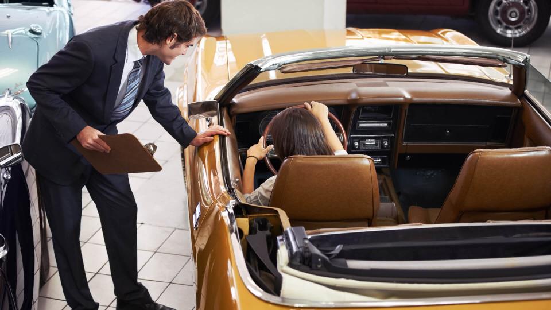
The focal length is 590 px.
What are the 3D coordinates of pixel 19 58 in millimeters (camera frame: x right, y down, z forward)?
(-1646, -623, 3779)

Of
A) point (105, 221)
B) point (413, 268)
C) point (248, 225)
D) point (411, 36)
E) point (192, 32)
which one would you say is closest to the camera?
point (413, 268)

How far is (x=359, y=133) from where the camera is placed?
3455 mm

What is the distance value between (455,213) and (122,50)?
1528 mm

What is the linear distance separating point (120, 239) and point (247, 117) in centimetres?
92

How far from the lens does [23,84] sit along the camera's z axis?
3.56 meters

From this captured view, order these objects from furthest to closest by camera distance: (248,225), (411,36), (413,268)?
(411,36), (248,225), (413,268)

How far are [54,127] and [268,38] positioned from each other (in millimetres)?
1799

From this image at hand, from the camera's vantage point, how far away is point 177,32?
94.1 inches

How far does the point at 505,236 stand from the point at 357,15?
6526 millimetres

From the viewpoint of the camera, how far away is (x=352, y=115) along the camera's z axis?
10.8 feet

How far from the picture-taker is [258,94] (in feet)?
10.3

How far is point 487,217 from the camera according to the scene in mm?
2381

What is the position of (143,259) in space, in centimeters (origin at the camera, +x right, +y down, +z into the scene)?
(-79, 62, 352)

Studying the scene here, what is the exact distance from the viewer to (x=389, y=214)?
128 inches

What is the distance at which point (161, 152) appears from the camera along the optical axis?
472 cm

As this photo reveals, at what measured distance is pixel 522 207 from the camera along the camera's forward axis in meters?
2.38

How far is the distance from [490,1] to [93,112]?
5572 mm

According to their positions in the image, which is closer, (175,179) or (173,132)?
(173,132)

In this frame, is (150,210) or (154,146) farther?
(150,210)

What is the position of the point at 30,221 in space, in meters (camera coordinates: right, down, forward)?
(-1.15, 0.31, 2.75)

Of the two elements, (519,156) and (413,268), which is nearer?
(413,268)

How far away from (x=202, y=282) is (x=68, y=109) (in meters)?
0.93
